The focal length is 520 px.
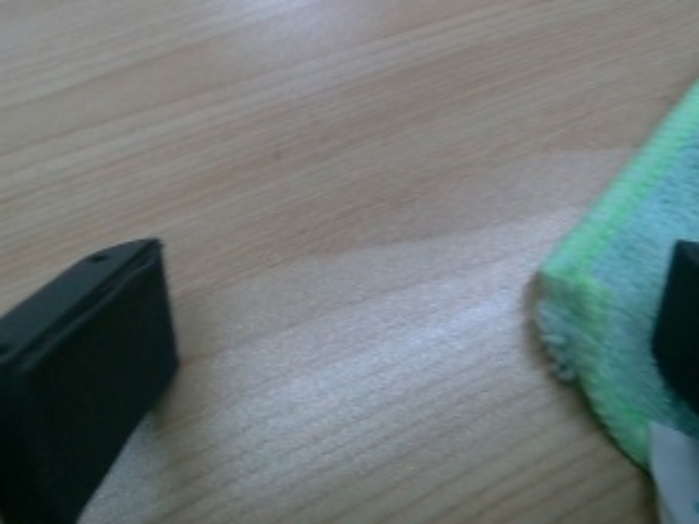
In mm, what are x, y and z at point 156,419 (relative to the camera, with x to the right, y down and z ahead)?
(-34, 28, 93)

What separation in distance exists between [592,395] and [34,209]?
117 mm

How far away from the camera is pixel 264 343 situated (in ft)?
0.32

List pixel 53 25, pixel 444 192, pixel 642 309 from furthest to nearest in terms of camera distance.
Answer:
pixel 53 25, pixel 444 192, pixel 642 309

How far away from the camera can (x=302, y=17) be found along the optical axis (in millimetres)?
134

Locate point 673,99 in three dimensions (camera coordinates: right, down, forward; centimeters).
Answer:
(7.8, -3.9, 12.0)

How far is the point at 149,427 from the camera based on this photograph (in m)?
0.09

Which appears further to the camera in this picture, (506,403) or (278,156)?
(278,156)

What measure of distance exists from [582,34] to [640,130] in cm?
3.1

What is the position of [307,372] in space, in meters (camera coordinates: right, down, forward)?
(-0.008, 0.020, 0.096)

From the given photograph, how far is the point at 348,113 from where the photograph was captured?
0.394ft

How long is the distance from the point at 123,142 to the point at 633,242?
0.361ft

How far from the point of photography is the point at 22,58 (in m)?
0.13

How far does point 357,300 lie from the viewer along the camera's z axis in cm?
10.1

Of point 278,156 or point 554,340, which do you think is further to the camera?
point 278,156

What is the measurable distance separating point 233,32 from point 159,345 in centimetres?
8.6

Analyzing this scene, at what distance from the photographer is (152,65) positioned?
0.13 m

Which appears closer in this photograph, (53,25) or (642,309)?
(642,309)

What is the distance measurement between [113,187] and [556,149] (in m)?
0.10

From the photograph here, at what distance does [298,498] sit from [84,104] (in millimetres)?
100

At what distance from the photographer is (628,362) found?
86 millimetres

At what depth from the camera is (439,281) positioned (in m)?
0.10

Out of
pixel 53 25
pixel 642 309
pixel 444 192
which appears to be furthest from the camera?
pixel 53 25
